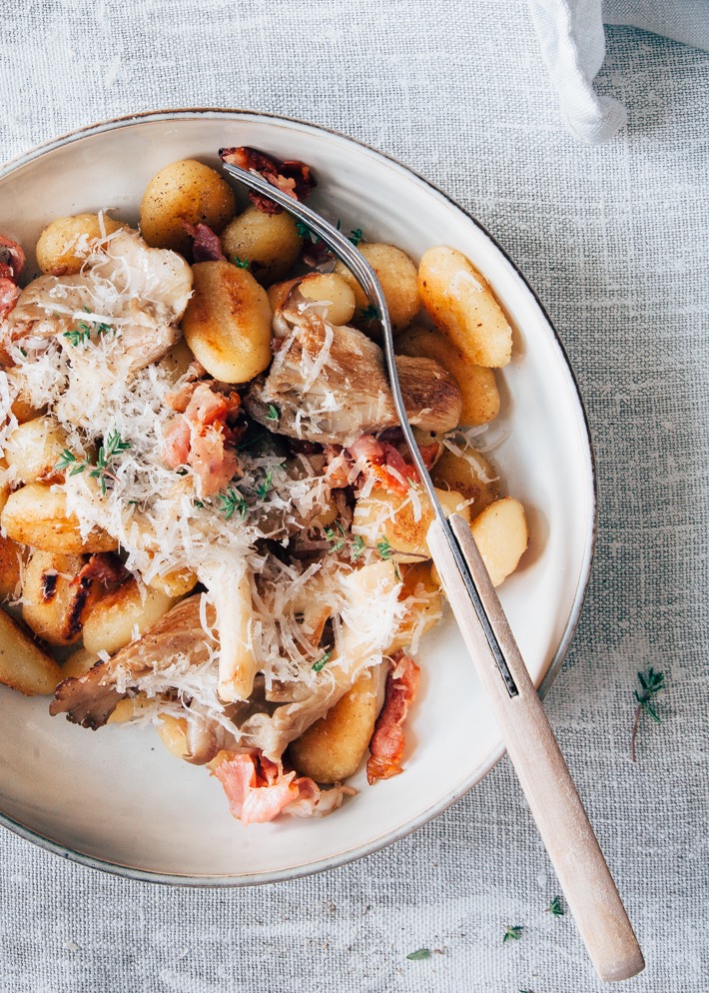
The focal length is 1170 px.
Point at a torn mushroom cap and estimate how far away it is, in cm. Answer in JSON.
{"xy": [343, 382], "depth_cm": 26.9}
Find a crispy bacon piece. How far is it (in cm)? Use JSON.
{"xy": [392, 719], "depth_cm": 28.9}
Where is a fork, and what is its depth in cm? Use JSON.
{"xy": [499, 672], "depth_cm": 24.6}
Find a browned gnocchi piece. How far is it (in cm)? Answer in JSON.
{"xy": [228, 322], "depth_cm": 26.4}
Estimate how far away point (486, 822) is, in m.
0.312
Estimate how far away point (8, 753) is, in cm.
29.1
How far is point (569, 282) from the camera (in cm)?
30.5
